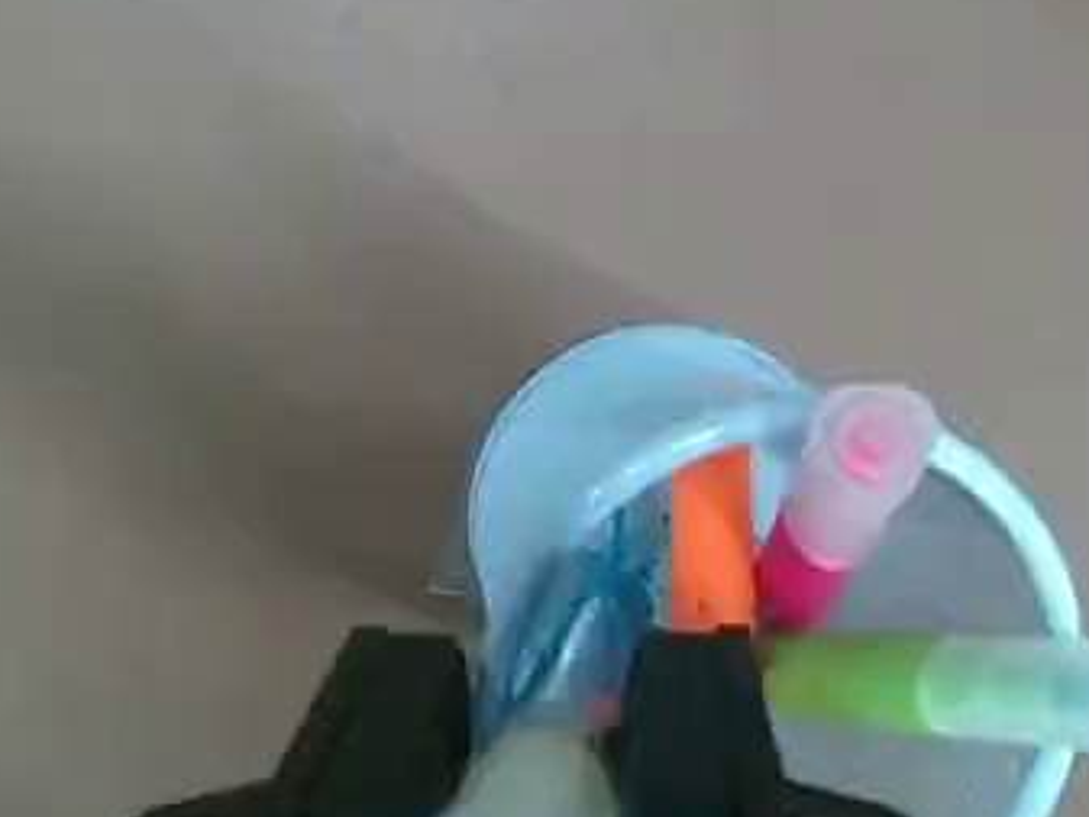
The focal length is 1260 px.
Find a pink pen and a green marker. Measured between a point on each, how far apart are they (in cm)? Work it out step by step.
Pink pen: pixel (867, 447), depth ≈ 14.9 cm
Green marker: pixel (1084, 692), depth ≈ 16.1 cm
Offset in the image plane ≈ 4.5 cm
Depth offset = 16.1 - 14.9 = 1.2 cm
Straight-line distance = √(offset in the image plane² + depth offset²) = √(4.5² + 1.2²) = 4.7 cm
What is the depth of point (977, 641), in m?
0.18
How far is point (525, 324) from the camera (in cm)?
25.4
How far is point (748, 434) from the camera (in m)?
0.17
